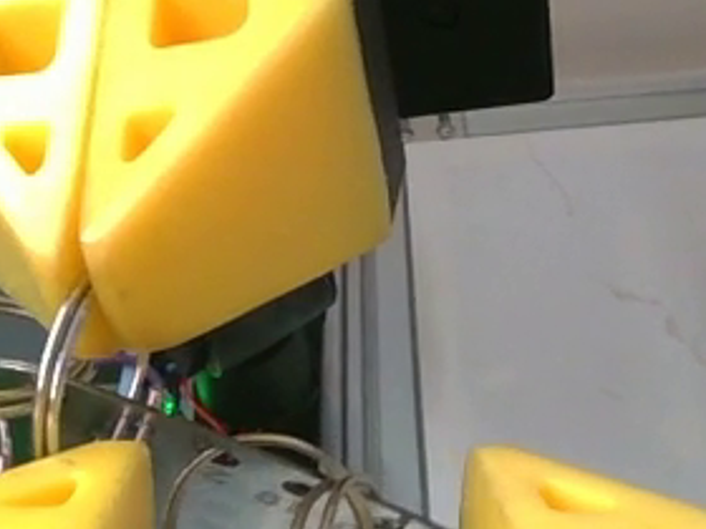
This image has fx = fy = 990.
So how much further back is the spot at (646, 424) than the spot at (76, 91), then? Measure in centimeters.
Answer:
43.8 cm
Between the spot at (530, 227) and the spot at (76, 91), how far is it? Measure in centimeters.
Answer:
55.6 cm
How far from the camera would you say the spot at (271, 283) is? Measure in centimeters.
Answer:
10.0 cm
